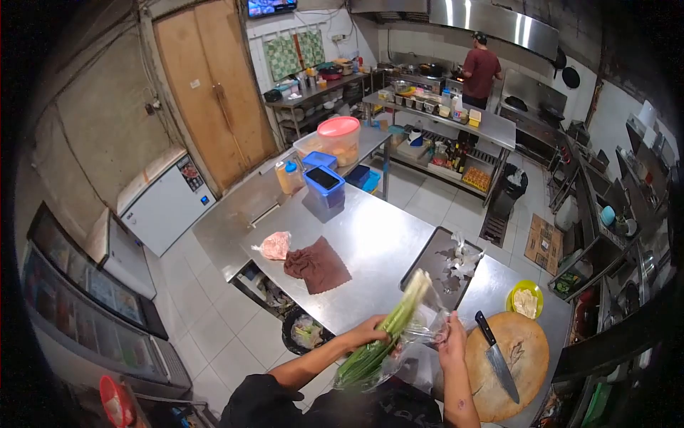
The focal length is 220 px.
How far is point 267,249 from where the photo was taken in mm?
841

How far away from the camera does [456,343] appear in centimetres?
39.1

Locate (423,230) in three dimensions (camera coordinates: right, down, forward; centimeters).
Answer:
(31.2, 6.4, 90.3)

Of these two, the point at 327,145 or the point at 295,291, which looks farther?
the point at 327,145

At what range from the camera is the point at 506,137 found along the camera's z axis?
1.339 meters

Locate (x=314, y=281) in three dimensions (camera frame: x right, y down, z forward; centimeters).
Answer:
(-13.0, 24.0, 76.2)

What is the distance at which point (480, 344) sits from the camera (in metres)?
0.478

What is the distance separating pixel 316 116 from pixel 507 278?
2.518 metres

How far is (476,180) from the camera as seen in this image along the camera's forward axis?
1.788 metres

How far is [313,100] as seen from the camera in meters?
2.365

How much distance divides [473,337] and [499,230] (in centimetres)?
152.1

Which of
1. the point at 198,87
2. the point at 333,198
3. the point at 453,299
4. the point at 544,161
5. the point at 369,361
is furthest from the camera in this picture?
the point at 544,161

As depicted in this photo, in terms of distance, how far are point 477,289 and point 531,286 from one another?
0.260 meters

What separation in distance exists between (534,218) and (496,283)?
5.219ft

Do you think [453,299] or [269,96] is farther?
[269,96]

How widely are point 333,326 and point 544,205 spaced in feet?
7.824

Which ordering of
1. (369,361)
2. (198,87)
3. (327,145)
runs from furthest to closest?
(198,87) → (327,145) → (369,361)

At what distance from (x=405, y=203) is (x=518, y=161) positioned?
4.931 ft

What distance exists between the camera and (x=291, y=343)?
1102 mm

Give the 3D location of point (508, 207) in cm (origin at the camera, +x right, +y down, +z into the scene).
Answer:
(143.3, -7.2, 160.8)

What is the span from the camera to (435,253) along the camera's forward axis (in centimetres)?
82.6

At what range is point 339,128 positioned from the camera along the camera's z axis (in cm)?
116.5

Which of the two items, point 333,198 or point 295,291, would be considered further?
point 333,198
